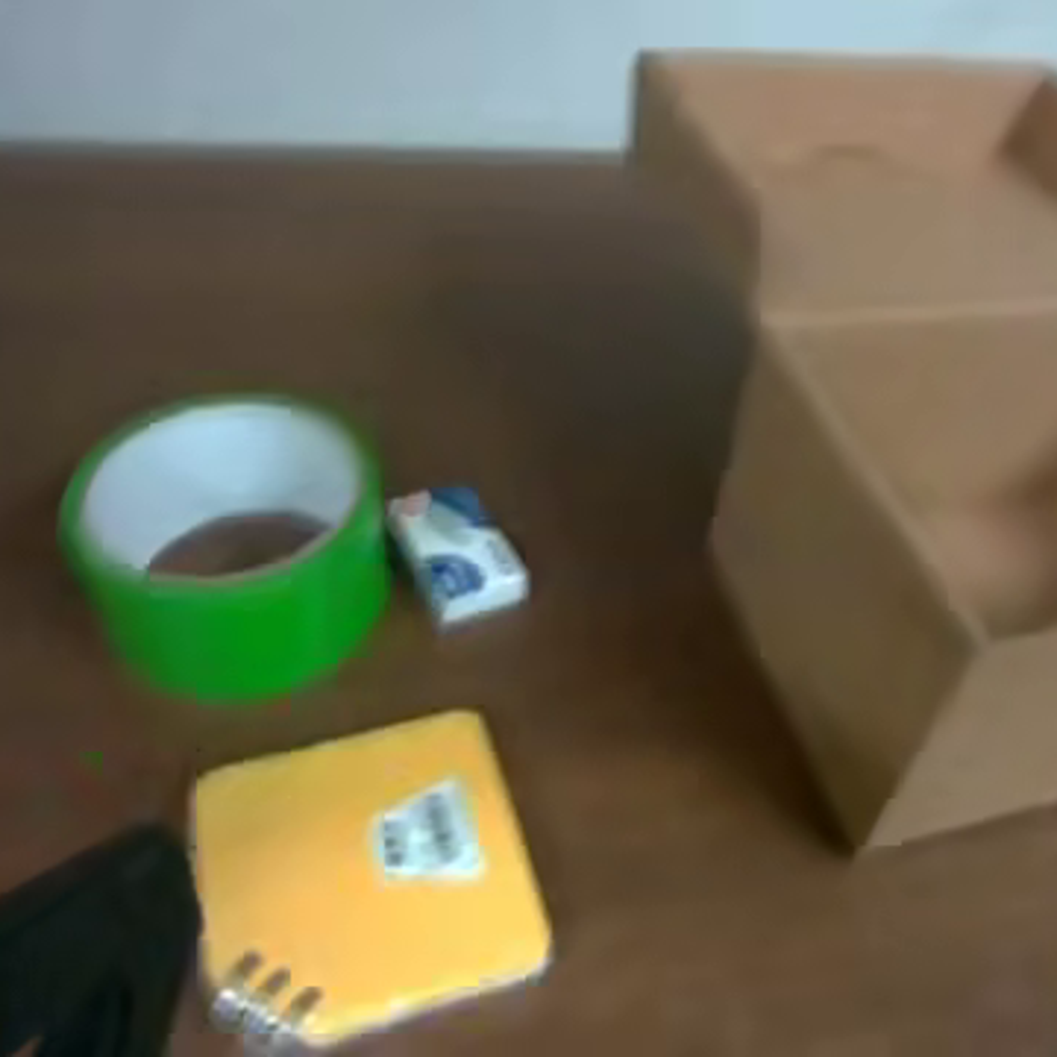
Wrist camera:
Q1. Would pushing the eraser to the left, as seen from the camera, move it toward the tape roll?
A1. Yes.

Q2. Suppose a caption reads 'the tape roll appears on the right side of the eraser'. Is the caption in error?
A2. Yes.

